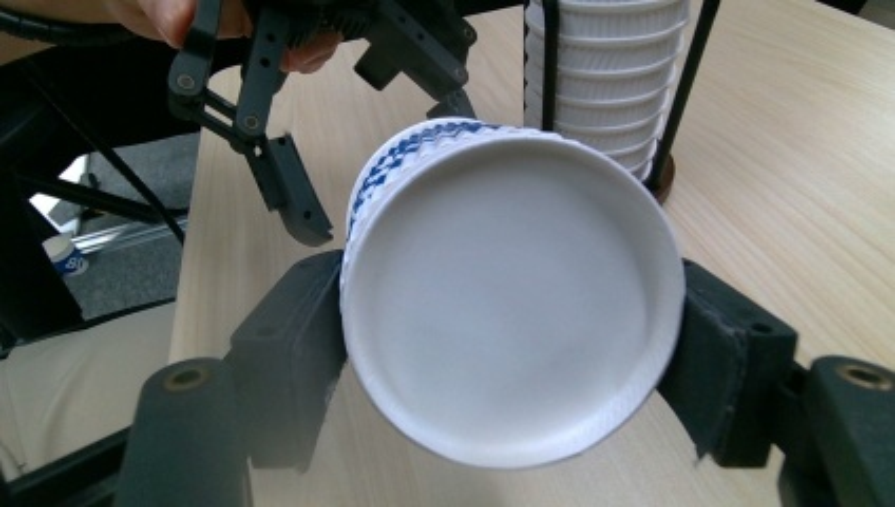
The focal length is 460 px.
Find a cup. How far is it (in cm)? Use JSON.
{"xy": [511, 282], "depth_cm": 7.7}
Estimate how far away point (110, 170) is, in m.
1.53
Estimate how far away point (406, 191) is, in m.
0.07
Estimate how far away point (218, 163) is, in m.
0.35
